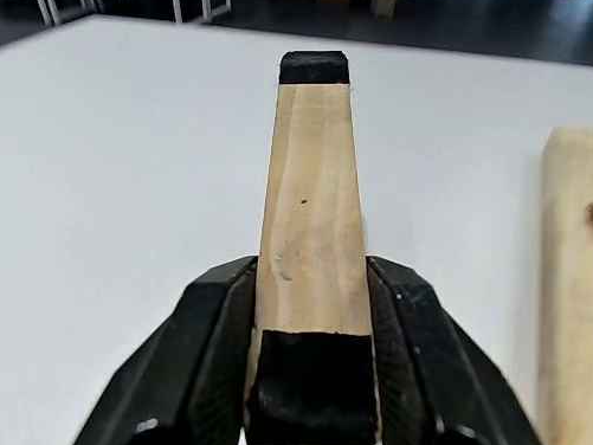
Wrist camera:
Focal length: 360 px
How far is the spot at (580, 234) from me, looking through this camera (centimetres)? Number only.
13.6
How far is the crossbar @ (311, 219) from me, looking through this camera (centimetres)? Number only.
10.2
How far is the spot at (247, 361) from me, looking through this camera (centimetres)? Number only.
7.9
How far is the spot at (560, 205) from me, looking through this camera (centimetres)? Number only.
15.5
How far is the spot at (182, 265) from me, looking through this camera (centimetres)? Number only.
15.8
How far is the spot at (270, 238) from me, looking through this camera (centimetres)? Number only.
10.1
